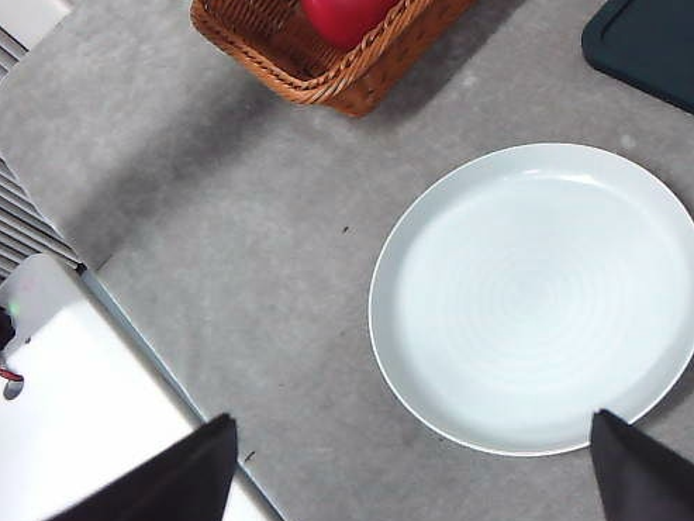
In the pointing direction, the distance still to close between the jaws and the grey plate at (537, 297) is 226 mm.
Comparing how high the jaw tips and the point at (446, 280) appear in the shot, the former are lower.
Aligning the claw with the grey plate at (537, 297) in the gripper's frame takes 69 mm right and 67 mm down.
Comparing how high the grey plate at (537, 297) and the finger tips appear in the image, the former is higher.
